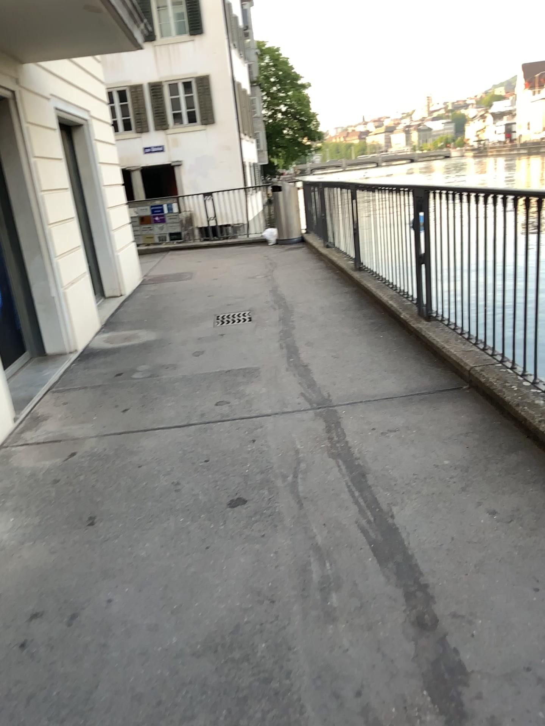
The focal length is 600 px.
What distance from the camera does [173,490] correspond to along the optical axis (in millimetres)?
2814

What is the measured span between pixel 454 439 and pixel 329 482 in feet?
2.31

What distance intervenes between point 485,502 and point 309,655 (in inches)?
41.0

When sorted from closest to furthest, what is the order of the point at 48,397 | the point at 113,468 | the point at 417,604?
the point at 417,604 < the point at 113,468 < the point at 48,397

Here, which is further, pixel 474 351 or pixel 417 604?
pixel 474 351

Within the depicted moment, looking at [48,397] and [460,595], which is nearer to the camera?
[460,595]

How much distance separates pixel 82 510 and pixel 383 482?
1.36 meters

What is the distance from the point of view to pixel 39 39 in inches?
173

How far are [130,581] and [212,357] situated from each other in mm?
2683

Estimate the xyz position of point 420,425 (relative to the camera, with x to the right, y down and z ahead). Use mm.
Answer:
(772, 340, 3180)

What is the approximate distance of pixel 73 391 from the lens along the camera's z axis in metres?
4.31

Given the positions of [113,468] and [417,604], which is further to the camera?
[113,468]

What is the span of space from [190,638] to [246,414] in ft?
5.89

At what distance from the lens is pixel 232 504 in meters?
2.64

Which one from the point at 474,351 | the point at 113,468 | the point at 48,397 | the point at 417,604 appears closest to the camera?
the point at 417,604

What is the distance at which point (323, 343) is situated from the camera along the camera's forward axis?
4.77m

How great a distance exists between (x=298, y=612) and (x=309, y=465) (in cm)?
101

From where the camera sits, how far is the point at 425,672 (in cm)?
168

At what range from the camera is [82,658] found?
73.9 inches

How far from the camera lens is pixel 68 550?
2439 millimetres

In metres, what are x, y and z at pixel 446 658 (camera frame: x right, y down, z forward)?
(0.49, 0.85, 1.72)

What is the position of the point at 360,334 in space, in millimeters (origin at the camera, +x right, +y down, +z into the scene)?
(702, -212, 4879)

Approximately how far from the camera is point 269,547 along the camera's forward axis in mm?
2318
